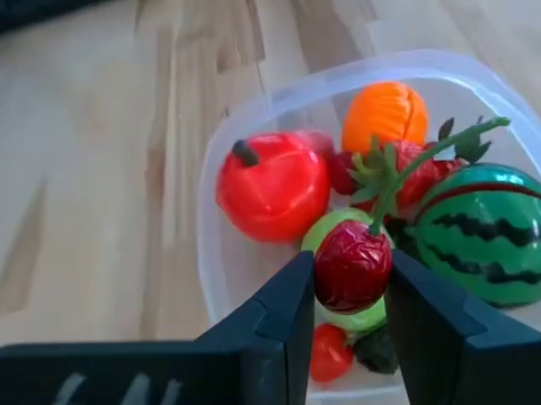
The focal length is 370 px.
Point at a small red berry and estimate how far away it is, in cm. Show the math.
Pixel: (329, 351)
Edges: (331, 325), (331, 380)
Size in the image = 380 - 325 = 55 px
Real size: about 2.5 cm
Depth = focal length * real size / size in the image = 370 * 2.5 / 55 = 16.8 cm
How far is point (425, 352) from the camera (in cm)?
7.3
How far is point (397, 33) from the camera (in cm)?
29.2
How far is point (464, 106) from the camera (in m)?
0.242
